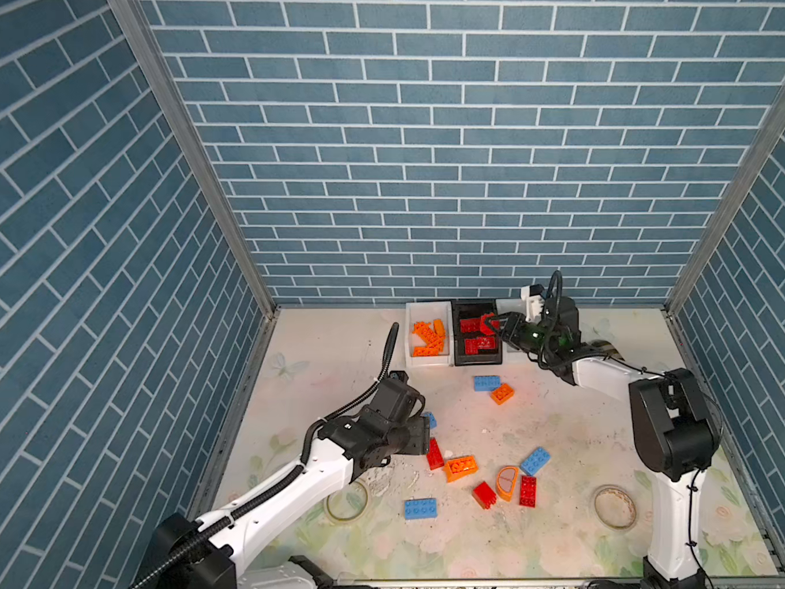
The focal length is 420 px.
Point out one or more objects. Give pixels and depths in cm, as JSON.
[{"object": "red lego beside arch", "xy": [528, 495], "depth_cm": 87.0}, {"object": "blue lego", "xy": [425, 508], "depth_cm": 85.3}, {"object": "blue lego near bins", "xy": [489, 382], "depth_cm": 104.7}, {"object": "blue lego", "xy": [539, 459], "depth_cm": 92.5}, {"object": "orange lego", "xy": [455, 469], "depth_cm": 89.5}, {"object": "red lego", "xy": [485, 495], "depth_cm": 86.7}]
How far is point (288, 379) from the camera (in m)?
1.08
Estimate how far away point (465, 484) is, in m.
0.90
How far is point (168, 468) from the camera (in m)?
0.83
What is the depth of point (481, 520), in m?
0.85
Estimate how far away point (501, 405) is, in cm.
102.3
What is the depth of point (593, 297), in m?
1.26
